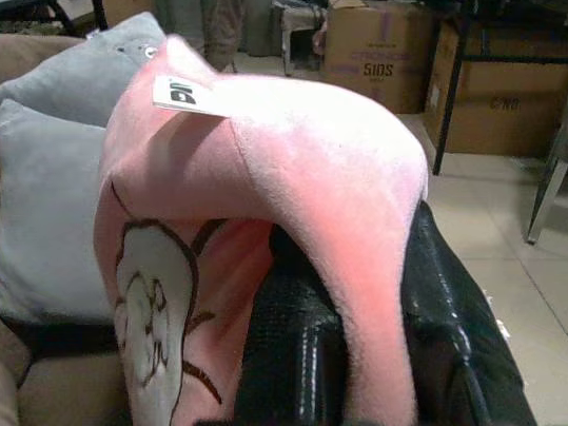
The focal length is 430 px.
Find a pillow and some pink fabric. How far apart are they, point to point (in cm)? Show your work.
Pillow: pixel (47, 275), depth ≈ 46.9 cm
Pink fabric: pixel (308, 157), depth ≈ 6.9 cm
Gap across the image ≈ 32.0 cm
Depth gap = 46.9 − 6.9 = 40.0 cm
Distance = √(gap across the image² + depth gap²) = √(32.0² + 40.0²) = 51.2 cm
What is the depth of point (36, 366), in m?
0.538
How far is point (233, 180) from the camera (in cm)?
7.3
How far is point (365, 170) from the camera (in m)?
0.071
